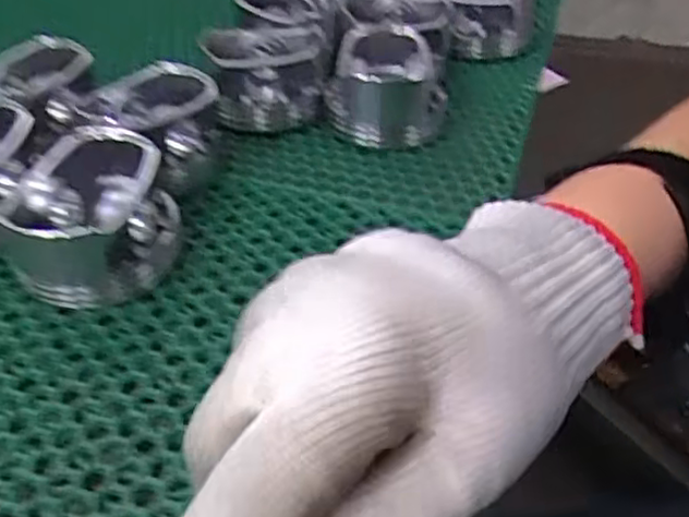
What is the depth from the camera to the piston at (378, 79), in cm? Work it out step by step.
Edge pixels: (387, 23), (387, 150)
Real span across the line of sight ≈ 8.0 cm
Span in the image = 150 − 23 = 127 px
Focal length ≈ 750 px
Depth = focal length × real span ÷ span in the image = 750 × 8.0 ÷ 127 = 47.2 cm
